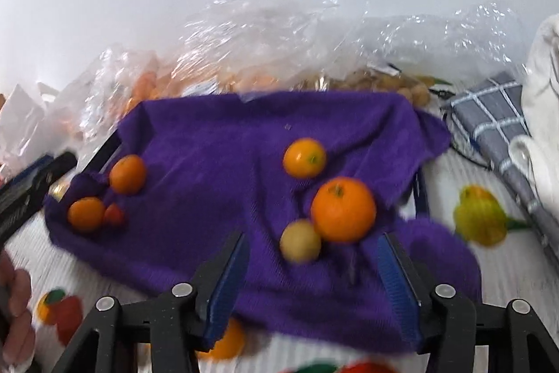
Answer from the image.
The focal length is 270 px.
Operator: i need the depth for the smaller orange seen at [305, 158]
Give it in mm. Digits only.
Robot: 209
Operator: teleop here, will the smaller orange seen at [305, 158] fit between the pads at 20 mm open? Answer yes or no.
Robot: no
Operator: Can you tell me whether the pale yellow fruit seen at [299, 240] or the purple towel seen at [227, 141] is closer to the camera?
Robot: pale yellow fruit
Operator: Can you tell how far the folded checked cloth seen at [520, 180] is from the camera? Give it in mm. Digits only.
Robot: 172
